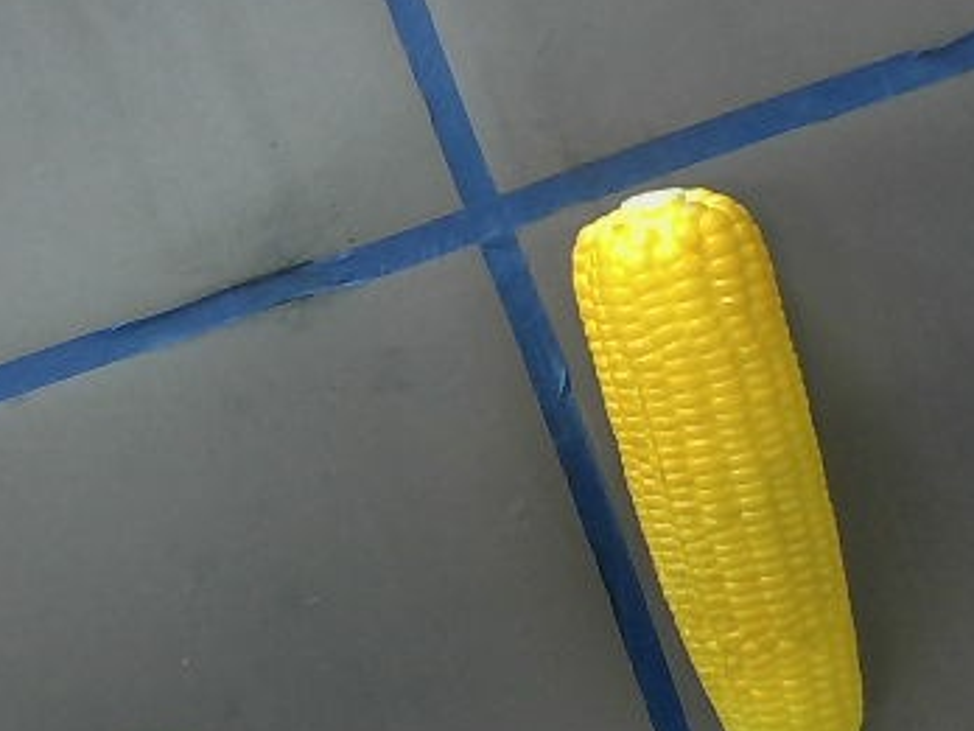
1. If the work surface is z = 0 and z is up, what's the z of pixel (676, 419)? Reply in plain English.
Pixel (676, 419) is 4.4 centimeters above the work surface.
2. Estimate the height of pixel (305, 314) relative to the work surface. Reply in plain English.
Pixel (305, 314) is 0.0 centimeters above the work surface.
